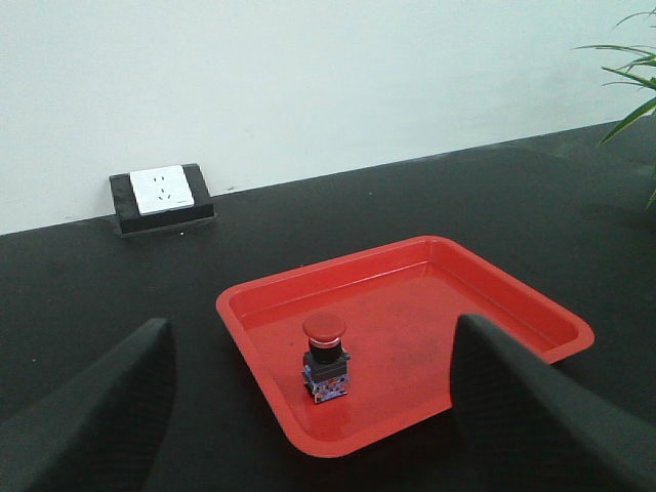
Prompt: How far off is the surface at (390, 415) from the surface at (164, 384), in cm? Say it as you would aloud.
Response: Thirty-eight centimetres

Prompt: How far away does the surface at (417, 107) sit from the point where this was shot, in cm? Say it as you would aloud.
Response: One hundred six centimetres

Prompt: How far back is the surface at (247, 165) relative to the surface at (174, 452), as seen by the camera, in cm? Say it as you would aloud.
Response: Fifty-two centimetres

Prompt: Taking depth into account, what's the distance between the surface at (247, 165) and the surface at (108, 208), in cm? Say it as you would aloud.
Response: Twenty-five centimetres

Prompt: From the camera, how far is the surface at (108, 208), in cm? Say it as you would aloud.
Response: Eighty-six centimetres

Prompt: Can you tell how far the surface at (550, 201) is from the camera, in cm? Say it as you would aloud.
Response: Eighty-eight centimetres

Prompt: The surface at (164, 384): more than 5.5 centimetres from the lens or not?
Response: Yes

